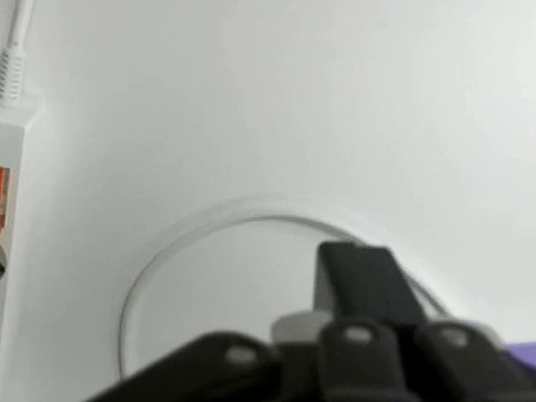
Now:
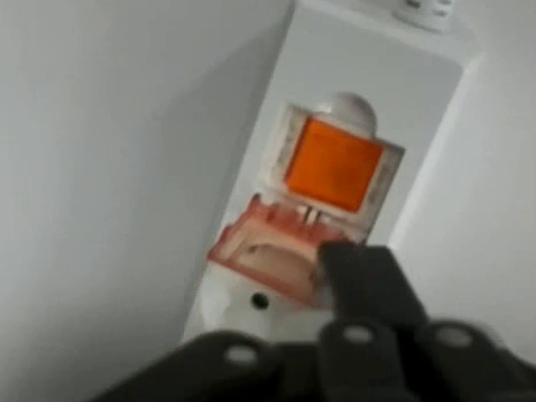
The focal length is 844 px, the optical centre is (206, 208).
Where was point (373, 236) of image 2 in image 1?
[7, 210]
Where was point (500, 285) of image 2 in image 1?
[84, 214]
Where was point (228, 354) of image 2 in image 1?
on the gripper
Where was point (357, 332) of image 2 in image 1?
on the gripper
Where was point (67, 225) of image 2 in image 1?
out of view
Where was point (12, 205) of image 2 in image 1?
out of view
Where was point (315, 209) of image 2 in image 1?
out of view
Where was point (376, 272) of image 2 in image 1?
on the gripper
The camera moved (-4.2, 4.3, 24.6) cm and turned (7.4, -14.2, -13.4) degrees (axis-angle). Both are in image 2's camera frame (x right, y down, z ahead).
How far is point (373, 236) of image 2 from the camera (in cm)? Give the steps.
Match in image 1: (7, 210)
Lens distortion: small
Corrected for the turn = (7, 210) rotated by (-7.4, 14.2, 13.4) degrees = (210, 296)
Disparity in x = 210 - 373 = -163 px
Pixels from centre = 210 - 206 = 4 px
Depth = (focal length × move right - pixels from centre × move ahead) / disparity = (844 × (-4.2) - 4 × 24.6) / (-163) = (-3544.8 - 98.4) / (-163) = -3643.2 / (-163) = 22.4 cm
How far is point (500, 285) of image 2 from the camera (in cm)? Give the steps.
Match in image 1: (84, 214)
Lens distortion: small
Corrected for the turn = (84, 214) rotated by (-7.4, 14.2, 13.4) degrees = (282, 319)
Disparity in x = 282 - 500 = -218 px
Pixels from centre = 282 - 206 = 76 px
Depth = (focal length × move right - pixels from centre × move ahead) / disparity = (844 × (-4.2) - 76 × 24.6) / (-218) = (-3544.8 - 1869.6) / (-218) = -5414.4 / (-218) = 24.8 cm
